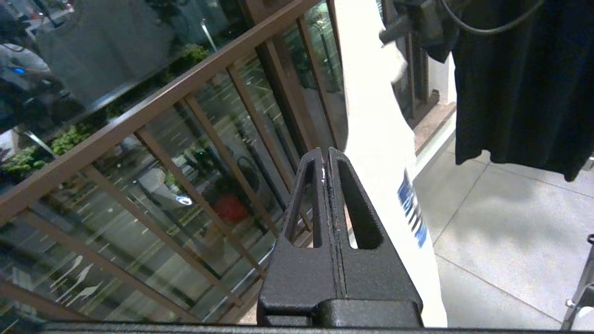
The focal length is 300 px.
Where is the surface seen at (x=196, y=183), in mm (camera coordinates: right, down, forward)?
(-271, 36, 808)

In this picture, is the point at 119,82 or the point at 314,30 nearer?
the point at 119,82

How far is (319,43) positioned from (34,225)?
835 mm

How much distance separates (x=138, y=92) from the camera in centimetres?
65.8

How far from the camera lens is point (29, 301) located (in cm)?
63.5

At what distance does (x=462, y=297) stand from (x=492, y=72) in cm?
83.3

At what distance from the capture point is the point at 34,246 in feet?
2.010

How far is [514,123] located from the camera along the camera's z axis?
82.0 cm

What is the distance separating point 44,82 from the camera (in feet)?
1.813

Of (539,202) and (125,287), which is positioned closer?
(125,287)

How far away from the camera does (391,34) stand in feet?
1.474

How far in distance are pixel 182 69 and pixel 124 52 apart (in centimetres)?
12.3

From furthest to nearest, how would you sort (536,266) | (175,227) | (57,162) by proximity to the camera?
(536,266)
(175,227)
(57,162)

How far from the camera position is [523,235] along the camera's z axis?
122.6 centimetres

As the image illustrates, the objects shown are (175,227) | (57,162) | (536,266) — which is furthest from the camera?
(536,266)

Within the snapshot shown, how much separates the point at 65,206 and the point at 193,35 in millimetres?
461

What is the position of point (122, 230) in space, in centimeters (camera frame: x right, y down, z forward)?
(-41.6, 14.3, 71.5)

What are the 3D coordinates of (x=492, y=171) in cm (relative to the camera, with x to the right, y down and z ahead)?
(96.6, 0.5, 148.5)

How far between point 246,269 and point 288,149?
0.445 metres

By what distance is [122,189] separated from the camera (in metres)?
0.684

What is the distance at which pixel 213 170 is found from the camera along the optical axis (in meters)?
0.833

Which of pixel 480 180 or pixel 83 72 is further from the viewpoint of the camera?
pixel 480 180

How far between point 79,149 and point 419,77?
1.317 metres
